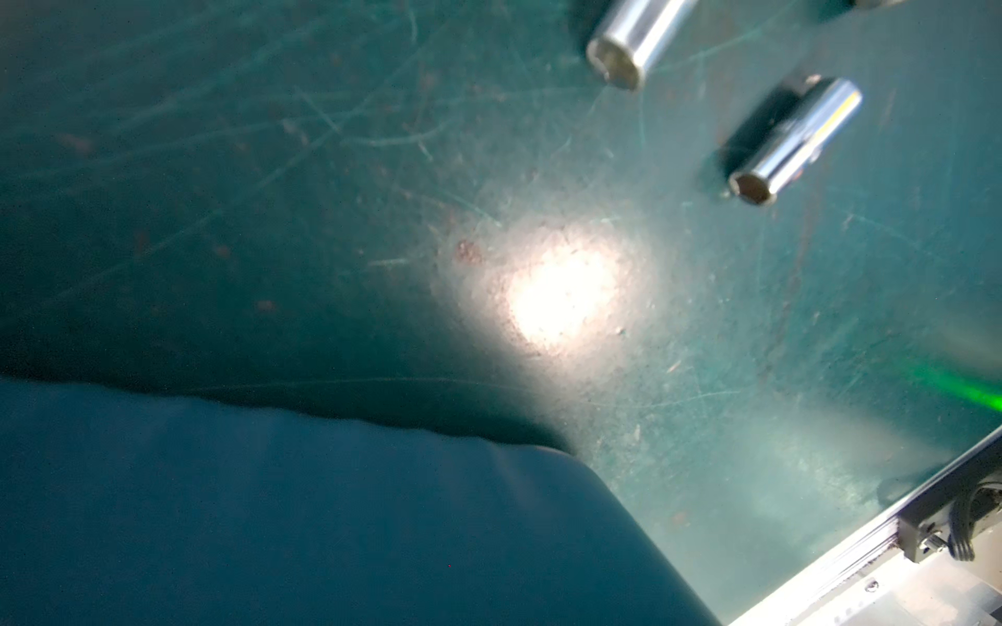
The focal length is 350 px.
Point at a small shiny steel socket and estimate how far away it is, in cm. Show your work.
Location: (798, 137)
Endpoints: (778, 124), (815, 159)
Size in the image = sqrt((815 - 778)^2 + (159 - 124)^2) = 51 px
True size ≈ 1.2 cm
Distance = focal length * true size / size in the image = 350 * 1.2 / 51 = 8.2 cm
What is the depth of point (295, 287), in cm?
7.1
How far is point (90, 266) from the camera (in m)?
0.061
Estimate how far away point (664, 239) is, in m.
0.089
